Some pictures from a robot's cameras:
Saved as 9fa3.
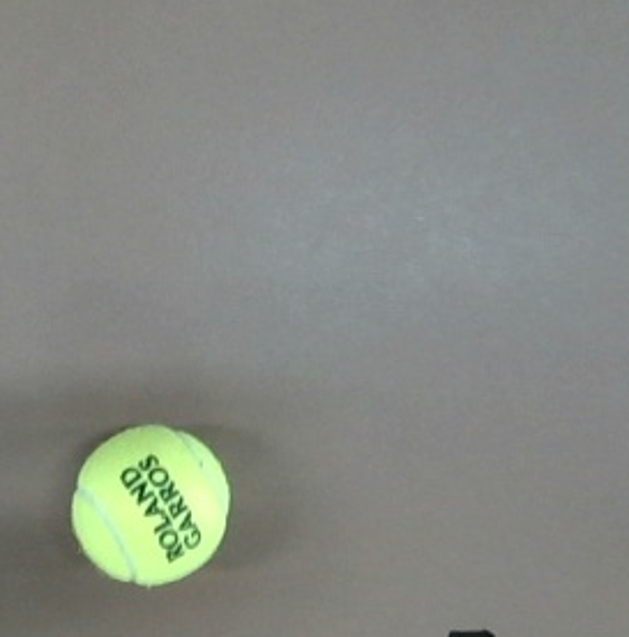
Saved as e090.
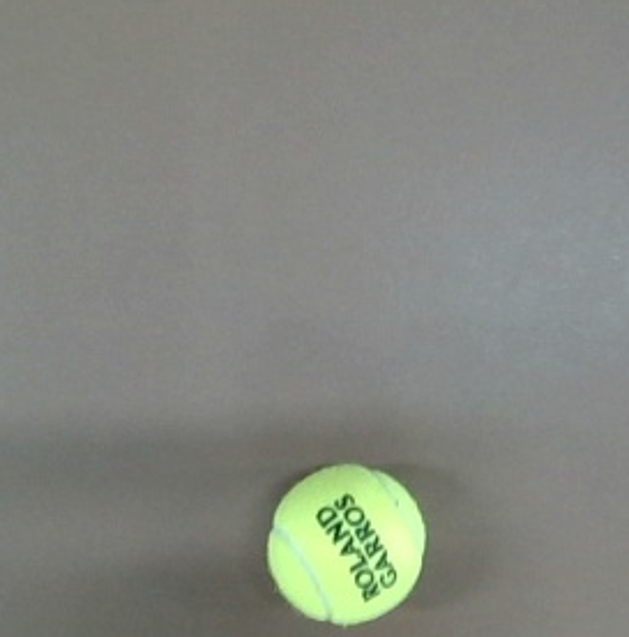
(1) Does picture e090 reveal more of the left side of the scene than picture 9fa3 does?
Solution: yes
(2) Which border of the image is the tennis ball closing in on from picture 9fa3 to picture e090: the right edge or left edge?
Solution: right edge
